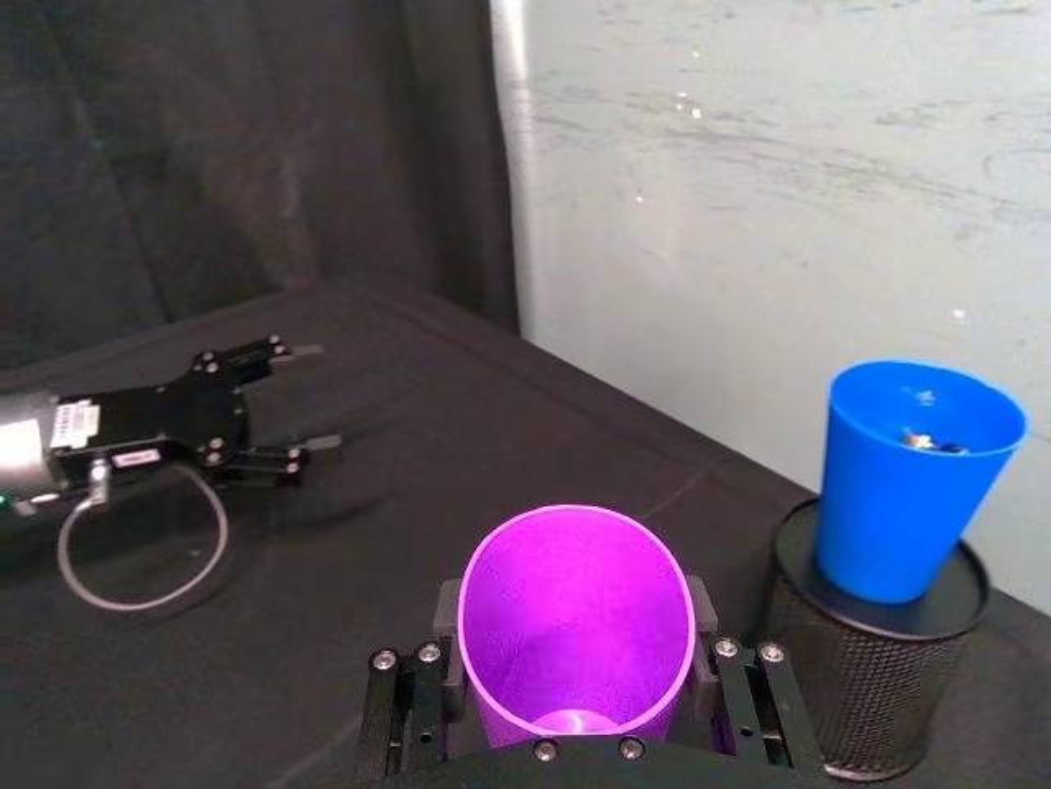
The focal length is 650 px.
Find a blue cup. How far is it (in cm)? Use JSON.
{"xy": [899, 502], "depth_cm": 22.1}
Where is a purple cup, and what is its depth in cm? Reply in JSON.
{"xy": [578, 633], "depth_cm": 17.3}
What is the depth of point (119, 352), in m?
0.697
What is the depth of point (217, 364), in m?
0.400
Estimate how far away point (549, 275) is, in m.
1.051
